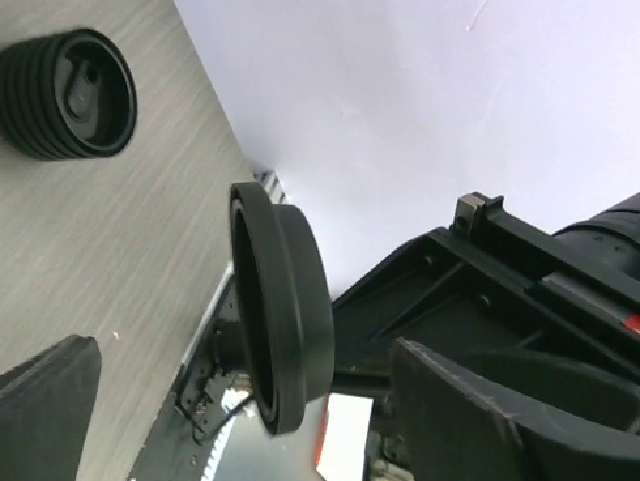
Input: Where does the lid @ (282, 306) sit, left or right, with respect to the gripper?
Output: From the hand's current position, the lid @ (282, 306) is to the right.
